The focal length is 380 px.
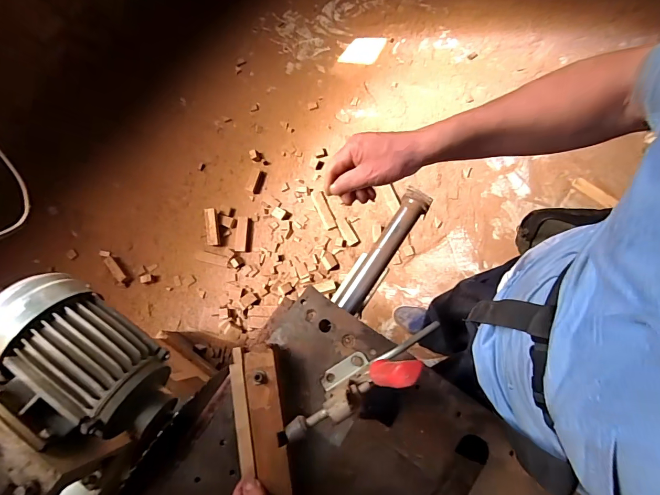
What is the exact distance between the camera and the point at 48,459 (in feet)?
1.627

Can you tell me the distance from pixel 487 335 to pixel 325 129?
3.966 ft

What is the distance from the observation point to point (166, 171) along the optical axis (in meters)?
1.460

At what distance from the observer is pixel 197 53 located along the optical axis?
1.687 m

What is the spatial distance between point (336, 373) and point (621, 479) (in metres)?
0.334

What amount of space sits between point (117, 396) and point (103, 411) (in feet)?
0.085

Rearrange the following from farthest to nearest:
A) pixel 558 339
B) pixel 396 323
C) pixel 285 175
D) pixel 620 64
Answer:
1. pixel 285 175
2. pixel 396 323
3. pixel 620 64
4. pixel 558 339

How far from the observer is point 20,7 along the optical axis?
1.207 metres

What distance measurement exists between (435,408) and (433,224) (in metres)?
0.975

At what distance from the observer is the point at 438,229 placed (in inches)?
55.18

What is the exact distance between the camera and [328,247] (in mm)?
1350

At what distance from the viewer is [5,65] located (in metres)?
1.236

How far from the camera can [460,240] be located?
1388 mm

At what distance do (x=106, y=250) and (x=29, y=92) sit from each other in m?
0.608

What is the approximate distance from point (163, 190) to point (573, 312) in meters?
1.429

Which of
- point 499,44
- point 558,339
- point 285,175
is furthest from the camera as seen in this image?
point 499,44

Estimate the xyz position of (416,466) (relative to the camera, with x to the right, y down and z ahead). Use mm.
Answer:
(113, 286, 491)

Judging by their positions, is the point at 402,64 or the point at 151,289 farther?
the point at 402,64

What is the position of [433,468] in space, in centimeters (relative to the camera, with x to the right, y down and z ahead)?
(13.4, 28.6, 48.8)

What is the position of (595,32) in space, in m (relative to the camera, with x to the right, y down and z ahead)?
(1.112, -0.901, 1.581)

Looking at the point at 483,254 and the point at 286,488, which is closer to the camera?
the point at 286,488

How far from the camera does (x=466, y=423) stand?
501 millimetres

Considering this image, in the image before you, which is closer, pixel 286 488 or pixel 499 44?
pixel 286 488
